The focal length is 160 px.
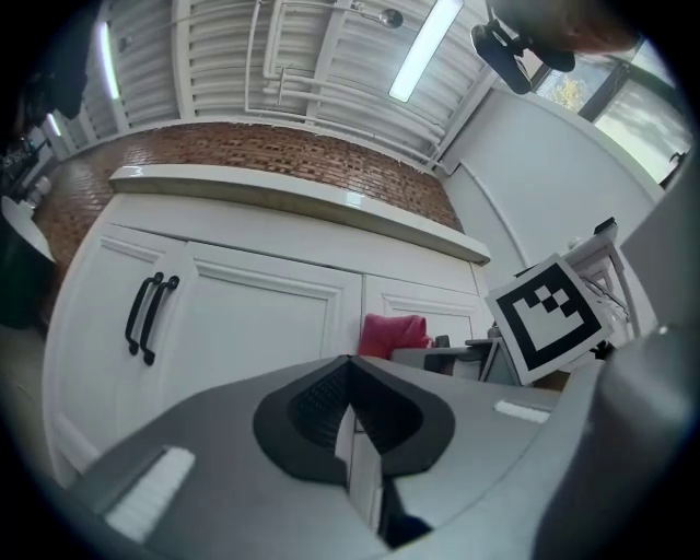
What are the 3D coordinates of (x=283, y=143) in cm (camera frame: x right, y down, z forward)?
(-60.6, -120.1, 118.5)

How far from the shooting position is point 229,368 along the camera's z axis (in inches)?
6.07

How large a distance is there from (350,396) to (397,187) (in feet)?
5.294

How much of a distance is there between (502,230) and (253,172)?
162.1 centimetres

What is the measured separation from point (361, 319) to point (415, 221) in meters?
0.218

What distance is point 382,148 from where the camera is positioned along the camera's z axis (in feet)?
5.533

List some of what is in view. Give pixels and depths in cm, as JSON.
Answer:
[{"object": "cabinet door", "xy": [263, 318], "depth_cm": 19.2}, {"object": "cloth", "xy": [393, 335], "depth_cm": 17.9}]

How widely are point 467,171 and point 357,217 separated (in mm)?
2004

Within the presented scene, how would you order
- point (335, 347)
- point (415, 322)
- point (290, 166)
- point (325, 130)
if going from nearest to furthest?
point (415, 322)
point (335, 347)
point (290, 166)
point (325, 130)

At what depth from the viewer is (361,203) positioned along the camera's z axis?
0.905 ft

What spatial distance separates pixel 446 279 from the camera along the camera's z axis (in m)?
0.317

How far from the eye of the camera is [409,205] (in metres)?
1.297

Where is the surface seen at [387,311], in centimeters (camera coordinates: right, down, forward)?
(5.5, 5.2, 24.5)

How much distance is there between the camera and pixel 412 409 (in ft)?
0.177

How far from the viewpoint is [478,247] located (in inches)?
14.07

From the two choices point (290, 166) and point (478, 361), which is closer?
point (478, 361)

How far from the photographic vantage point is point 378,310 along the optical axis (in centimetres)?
24.1

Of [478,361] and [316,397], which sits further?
[478,361]
